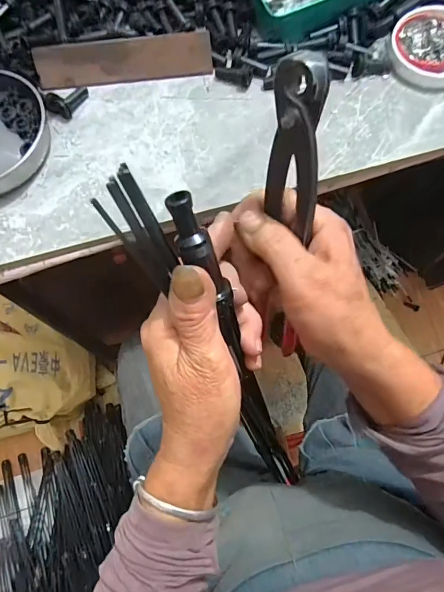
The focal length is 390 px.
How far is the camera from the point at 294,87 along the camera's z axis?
196 mm

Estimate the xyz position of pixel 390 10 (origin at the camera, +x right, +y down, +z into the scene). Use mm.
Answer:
(176, -294, 446)

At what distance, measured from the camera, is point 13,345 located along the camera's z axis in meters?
0.90

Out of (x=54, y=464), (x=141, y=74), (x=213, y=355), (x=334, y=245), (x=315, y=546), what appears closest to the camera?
(x=213, y=355)

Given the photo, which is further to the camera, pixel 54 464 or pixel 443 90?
pixel 54 464

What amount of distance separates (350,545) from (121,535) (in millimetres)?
177

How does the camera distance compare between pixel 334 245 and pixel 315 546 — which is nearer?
pixel 334 245

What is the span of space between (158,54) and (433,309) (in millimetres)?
1015

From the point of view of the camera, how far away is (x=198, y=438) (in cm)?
21.5

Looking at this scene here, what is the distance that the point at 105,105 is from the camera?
0.43 meters

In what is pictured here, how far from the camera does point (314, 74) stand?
0.615ft

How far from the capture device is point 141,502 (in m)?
0.23

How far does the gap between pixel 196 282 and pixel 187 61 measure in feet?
1.12

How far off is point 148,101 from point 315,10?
0.19 m

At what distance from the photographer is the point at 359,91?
0.42 metres

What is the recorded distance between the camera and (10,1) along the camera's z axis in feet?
1.50

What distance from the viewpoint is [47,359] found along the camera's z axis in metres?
0.92

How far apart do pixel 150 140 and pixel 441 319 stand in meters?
1.03

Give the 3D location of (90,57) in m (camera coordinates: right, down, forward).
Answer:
(-0.140, -0.248, 0.439)

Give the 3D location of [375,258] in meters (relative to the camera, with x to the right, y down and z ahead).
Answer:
(0.440, -0.101, 1.146)

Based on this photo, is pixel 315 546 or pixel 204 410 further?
pixel 315 546

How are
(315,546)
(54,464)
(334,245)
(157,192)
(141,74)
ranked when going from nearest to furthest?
1. (334,245)
2. (315,546)
3. (157,192)
4. (141,74)
5. (54,464)

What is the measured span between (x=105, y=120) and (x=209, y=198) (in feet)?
0.48
